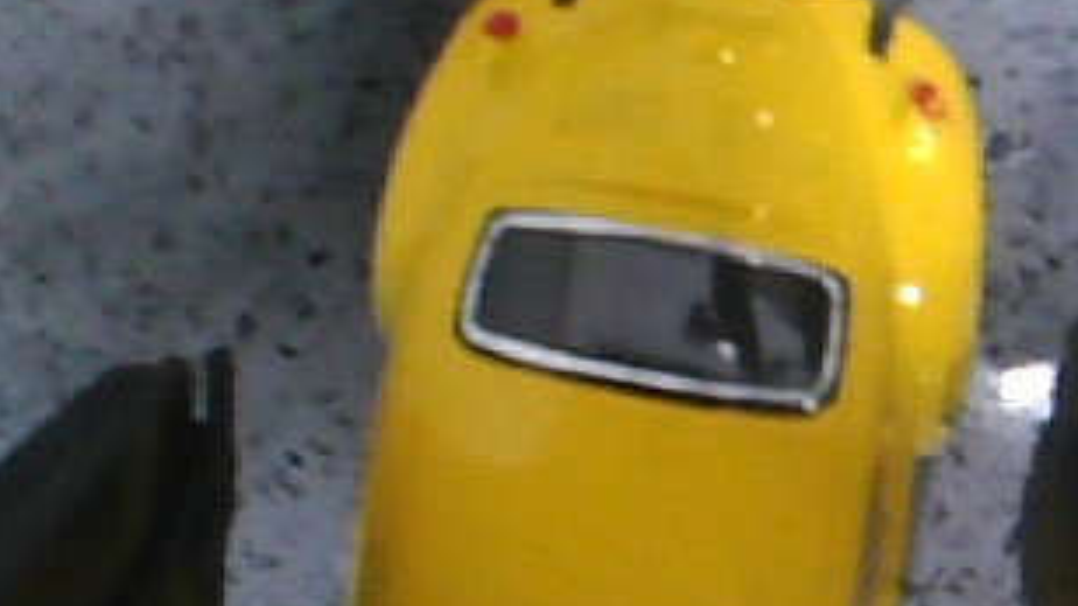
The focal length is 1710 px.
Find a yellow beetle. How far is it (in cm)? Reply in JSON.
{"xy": [680, 250], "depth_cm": 11.7}
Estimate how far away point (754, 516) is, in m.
0.11
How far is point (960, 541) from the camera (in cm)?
15.0
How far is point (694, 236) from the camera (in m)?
0.12
